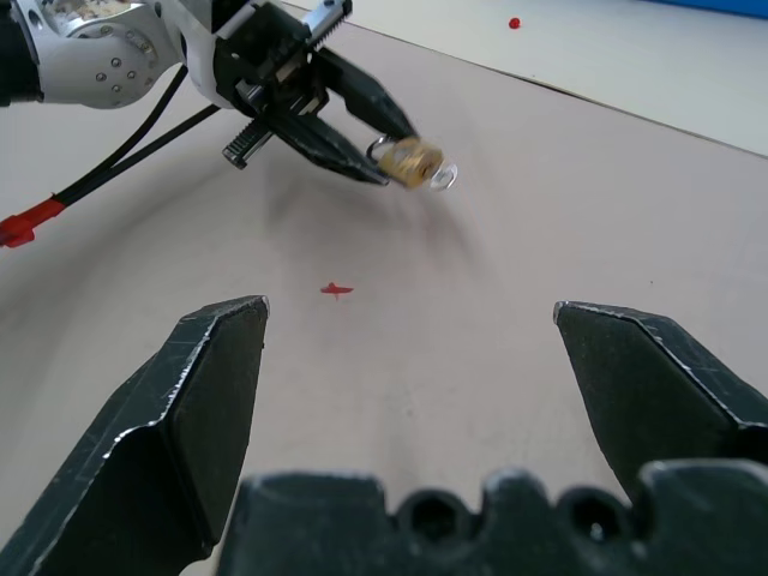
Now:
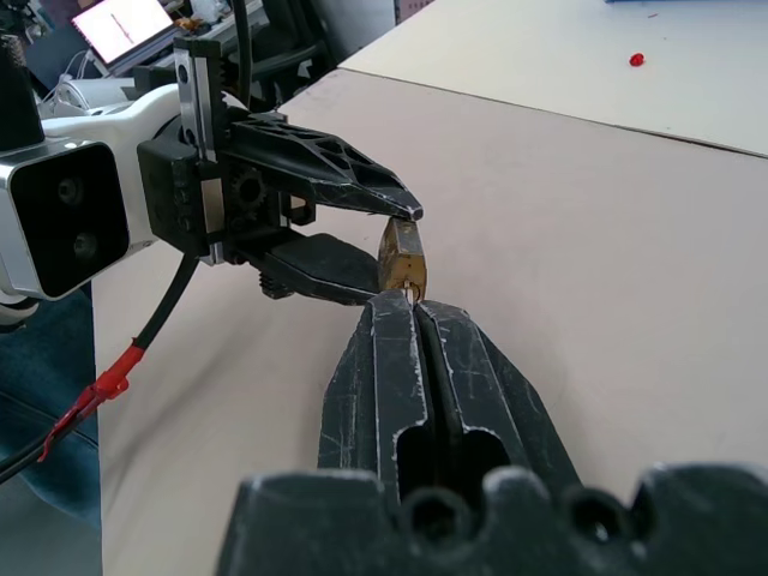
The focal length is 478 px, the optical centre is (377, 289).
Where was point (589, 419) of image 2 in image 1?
[449, 265]
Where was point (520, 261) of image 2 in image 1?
hidden
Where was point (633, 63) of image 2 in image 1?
[511, 25]
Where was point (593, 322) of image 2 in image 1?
[459, 202]
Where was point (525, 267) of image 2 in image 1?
hidden
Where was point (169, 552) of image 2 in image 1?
[49, 384]
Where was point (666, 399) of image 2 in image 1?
[507, 251]
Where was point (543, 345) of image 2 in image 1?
[418, 217]
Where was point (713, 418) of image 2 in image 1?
[537, 263]
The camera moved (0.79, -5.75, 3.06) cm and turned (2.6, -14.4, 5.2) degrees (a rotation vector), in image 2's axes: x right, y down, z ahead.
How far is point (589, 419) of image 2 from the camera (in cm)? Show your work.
Same point in image 1: (449, 265)
Lens distortion: small
With the camera's turn undone = (449, 265) rotated by (-2.6, 14.4, -5.2) degrees = (577, 273)
Disparity in y = 273 − 419 = -146 px
Pixels from centre = 273 − 289 = -16 px
Depth = (focal length × move down − pixels from centre × move ahead) / disparity = (478 × (-5.75) − (-16) × 3.06) / (-146) = (-2748.5 − (-48.96)) / (-146) = -2699.54 / (-146) = 18.5 cm
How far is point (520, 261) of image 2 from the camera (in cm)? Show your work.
Same point in image 1: hidden, so can't triangulate
Depth ≈ 26.0 cm
